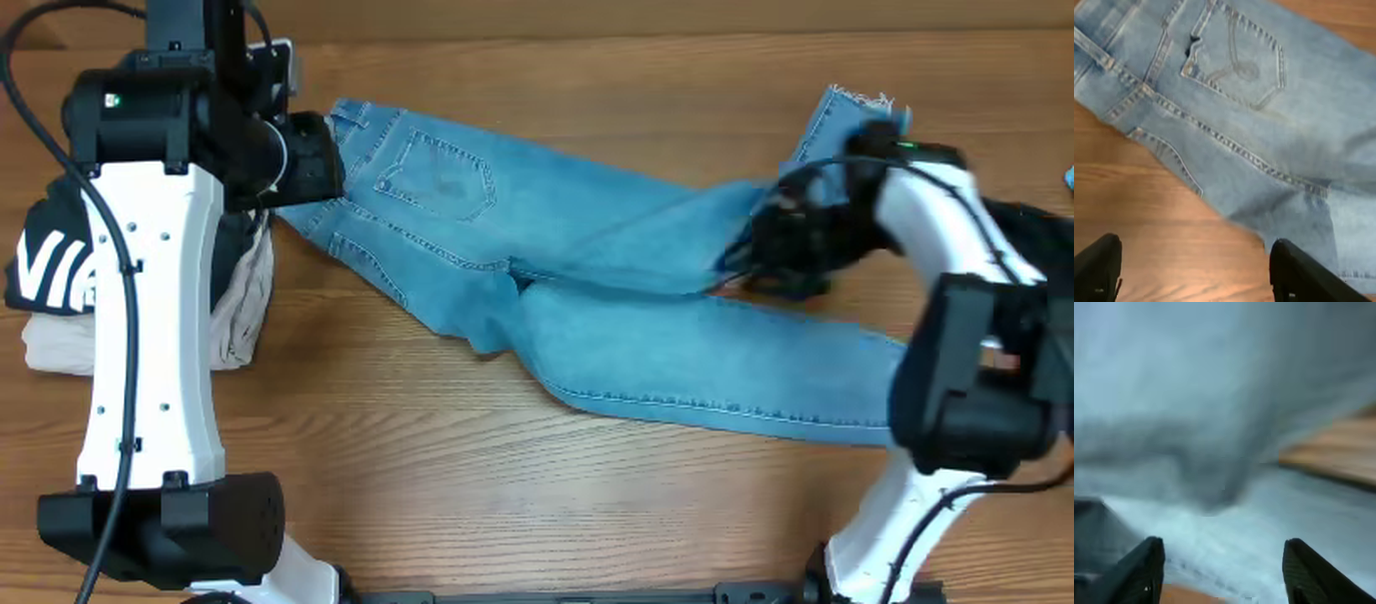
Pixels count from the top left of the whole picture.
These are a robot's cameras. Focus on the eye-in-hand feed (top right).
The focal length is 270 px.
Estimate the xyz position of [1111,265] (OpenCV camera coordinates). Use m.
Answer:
(-0.036, 0.037, 0.083)

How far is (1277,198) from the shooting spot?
0.34 m

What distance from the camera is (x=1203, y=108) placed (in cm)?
36.1

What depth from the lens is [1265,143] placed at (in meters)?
0.39

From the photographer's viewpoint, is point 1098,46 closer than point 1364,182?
Yes

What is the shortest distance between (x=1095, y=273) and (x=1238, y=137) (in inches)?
12.45

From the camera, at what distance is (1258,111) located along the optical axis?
15.00 inches

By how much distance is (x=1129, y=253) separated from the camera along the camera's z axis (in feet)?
1.15

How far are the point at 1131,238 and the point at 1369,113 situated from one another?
384mm

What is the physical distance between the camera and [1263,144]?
1.264ft

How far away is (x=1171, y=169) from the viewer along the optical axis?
1.170 ft

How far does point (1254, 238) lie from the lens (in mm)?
389

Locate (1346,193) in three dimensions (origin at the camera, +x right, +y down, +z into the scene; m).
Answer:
(0.177, 0.062, 0.419)

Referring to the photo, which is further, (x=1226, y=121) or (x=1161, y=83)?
(x=1226, y=121)

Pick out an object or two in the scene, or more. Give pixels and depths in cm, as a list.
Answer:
- jeans (1265, 109): 38.3 cm

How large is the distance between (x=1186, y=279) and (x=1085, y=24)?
13.03 inches

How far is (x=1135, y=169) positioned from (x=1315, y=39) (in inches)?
12.05

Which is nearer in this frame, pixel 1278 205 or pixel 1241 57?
pixel 1278 205
